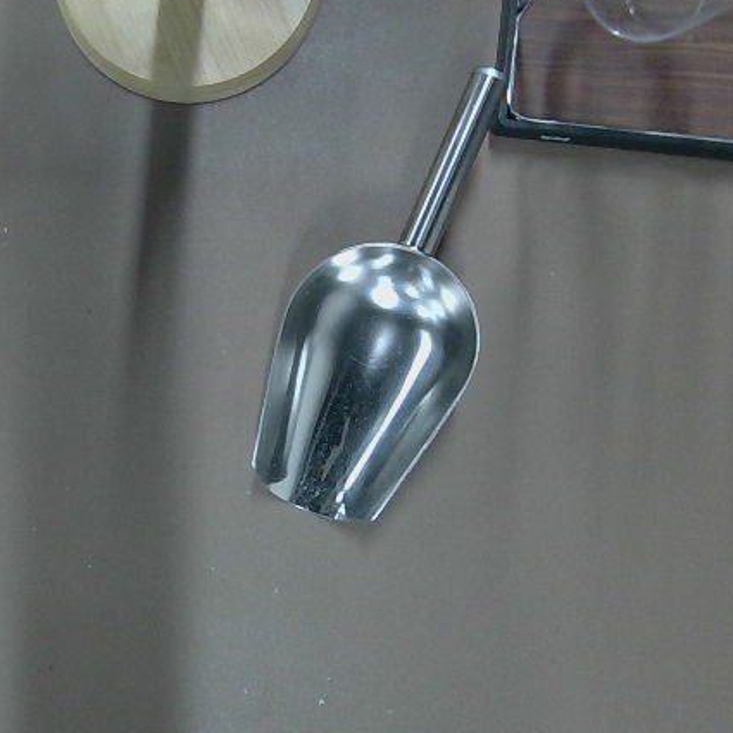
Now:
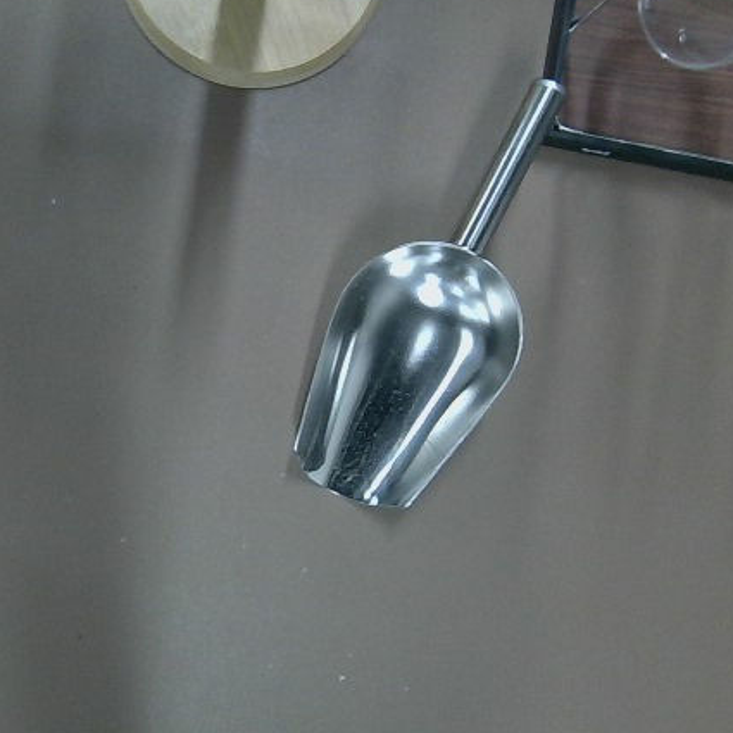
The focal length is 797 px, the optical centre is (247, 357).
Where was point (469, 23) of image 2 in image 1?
[414, 18]
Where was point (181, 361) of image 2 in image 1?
[140, 381]
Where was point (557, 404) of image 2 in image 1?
[534, 403]
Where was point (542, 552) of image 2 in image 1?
[528, 561]
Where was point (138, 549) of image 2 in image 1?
[106, 574]
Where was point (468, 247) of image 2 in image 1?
[416, 246]
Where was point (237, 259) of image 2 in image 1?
[190, 275]
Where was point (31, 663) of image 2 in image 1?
[5, 695]
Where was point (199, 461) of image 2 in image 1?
[162, 482]
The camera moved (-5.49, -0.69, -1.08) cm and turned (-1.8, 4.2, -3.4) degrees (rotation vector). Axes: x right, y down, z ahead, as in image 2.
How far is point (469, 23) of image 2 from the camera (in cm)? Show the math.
Match in image 1: (414, 18)
Lens distortion: small
Corrected for the turn = (414, 18) rotated by (1.8, -4.2, 3.4) degrees = (376, 2)
Disparity in x = 376 - 469 = -93 px
Pixels from centre = 376 - 247 = 129 px
Depth = (focal length · move right - pixels from centre · move ahead) / disparity = (797 · (-5.49) - 129 · (-1.08)) / (-93) = (-4375.53 - (-139.32)) / (-93) = -4236.21 / (-93) = 45.6 cm
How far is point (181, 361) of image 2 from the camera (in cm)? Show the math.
Match in image 1: (140, 381)
Lens distortion: small
Corrected for the turn = (140, 381) rotated by (1.8, -4.2, 3.4) degrees = (79, 348)
Disparity in x = 79 - 181 = -102 px
Pixels from centre = 79 - 247 = -168 px
Depth = (focal length · move right - pixels from centre · move ahead) / disparity = (797 · (-5.49) - (-168) · (-1.08)) / (-102) = (-4375.53 - 181.44) / (-102) = -4556.97 / (-102) = 44.7 cm
